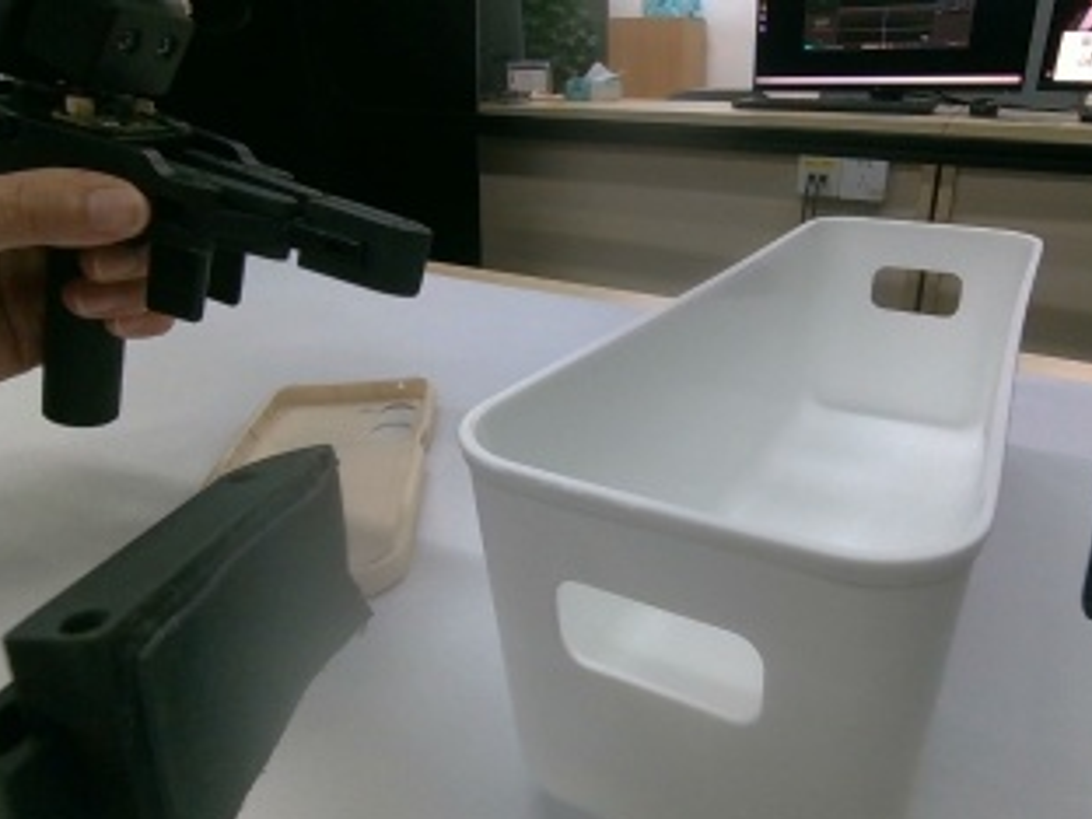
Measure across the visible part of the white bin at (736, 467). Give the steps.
Physical size ≈ 8.7 cm
Edge pixels: (472, 473), (972, 559)
Size in pixels = √((972 − 472)² + (559 − 473)²) = 507 px
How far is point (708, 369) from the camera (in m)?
0.257
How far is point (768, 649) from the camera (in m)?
0.127
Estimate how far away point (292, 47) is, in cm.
147.1
